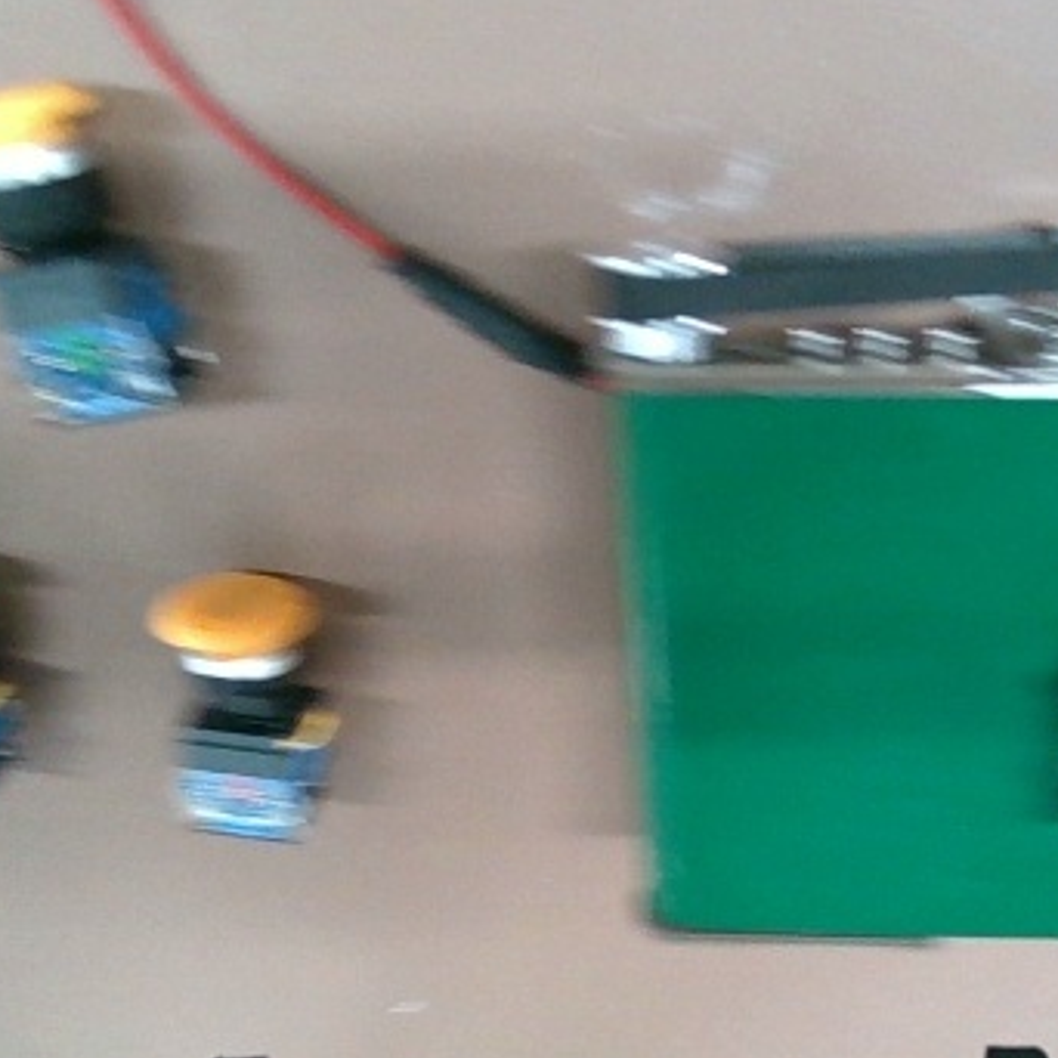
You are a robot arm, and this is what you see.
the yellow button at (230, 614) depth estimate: 0.34 m
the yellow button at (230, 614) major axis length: 0.05 m
